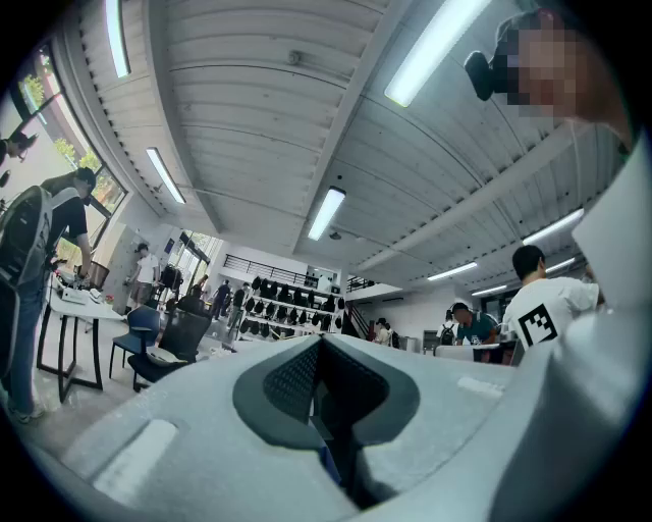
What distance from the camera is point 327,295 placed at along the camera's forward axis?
11.097ft

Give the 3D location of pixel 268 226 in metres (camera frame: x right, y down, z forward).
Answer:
(-1.171, -0.685, 3.177)

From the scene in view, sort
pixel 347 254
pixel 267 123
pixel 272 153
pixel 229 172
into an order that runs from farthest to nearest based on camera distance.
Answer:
1. pixel 347 254
2. pixel 229 172
3. pixel 272 153
4. pixel 267 123

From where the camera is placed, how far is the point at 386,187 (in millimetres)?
1844

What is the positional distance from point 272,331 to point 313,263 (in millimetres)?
2006

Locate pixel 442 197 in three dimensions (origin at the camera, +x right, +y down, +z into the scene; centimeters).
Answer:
(167.2, -85.8, 175.0)

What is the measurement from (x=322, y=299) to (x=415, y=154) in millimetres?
3231

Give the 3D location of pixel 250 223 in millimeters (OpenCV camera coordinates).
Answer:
(-1598, -767, 3162)

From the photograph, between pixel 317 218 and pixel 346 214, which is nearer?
pixel 317 218

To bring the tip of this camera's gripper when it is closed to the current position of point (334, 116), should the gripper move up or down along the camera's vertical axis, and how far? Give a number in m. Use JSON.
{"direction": "up", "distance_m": 1.418}

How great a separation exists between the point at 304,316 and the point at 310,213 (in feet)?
6.599

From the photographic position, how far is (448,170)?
4.537 ft

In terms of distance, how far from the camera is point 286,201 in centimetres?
239.4

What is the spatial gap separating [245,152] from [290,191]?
0.833 m

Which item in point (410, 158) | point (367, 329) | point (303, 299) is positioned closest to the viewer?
point (410, 158)

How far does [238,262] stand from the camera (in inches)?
252.54

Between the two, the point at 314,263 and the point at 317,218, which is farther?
the point at 314,263

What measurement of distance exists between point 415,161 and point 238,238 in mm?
3910

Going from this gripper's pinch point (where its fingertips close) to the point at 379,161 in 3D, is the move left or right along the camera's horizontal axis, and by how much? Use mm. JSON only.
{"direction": "right", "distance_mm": 641}

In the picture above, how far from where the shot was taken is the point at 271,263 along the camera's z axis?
272.19 inches

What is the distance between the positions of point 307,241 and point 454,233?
3058 mm

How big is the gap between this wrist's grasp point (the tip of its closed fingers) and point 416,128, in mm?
1886

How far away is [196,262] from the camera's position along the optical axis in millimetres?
5388

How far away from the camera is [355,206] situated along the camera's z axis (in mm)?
2279

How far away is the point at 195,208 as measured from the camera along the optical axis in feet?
9.217

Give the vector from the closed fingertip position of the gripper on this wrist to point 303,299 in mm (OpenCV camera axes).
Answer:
(-429, 813, 3090)
